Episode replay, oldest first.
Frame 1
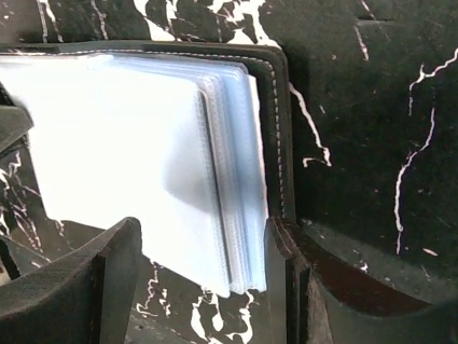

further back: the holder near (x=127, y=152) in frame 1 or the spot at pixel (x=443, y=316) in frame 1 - The holder near (x=127, y=152) in frame 1
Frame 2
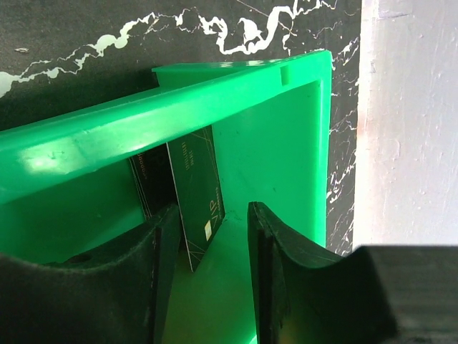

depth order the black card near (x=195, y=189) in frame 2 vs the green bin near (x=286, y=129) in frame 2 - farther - The black card
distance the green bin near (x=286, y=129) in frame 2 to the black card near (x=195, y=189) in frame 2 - 63 millimetres
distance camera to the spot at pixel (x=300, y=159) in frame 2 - 137 millimetres
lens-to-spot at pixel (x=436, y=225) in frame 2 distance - 388 millimetres
